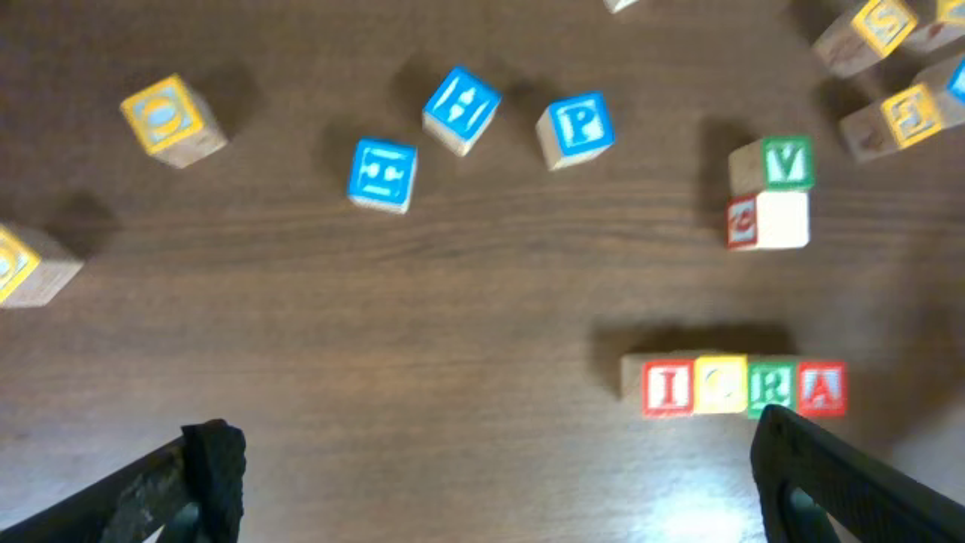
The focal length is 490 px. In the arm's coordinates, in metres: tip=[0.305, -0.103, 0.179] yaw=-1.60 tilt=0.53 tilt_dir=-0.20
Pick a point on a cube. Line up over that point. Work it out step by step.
Cube: at (169, 115)
Where the gripper would land: (447, 350)
Gap right in the picture ~ -0.144 m
Gap up in the picture ~ 0.120 m
Picture right, in the arm's axes = (cos(yaw), sin(yaw)) = (cos(-1.60), sin(-1.60)) = (-0.029, -1.000)
Picture up, in the arm's axes = (-sin(yaw), cos(yaw)) = (1.000, -0.029)
Move = gap right * picture right + gap up * picture up = -0.144 * (-0.029, -1.000) + 0.120 * (1.000, -0.029) = (0.124, 0.141) m
Target = tip + move = (0.305, -0.103) + (0.124, 0.141) = (0.429, 0.038) m
Length of the move = sqrt(0.124**2 + 0.141**2) = 0.188 m
Lined up before moving (within 0.02 m)? 0.188 >= 0.02, so no
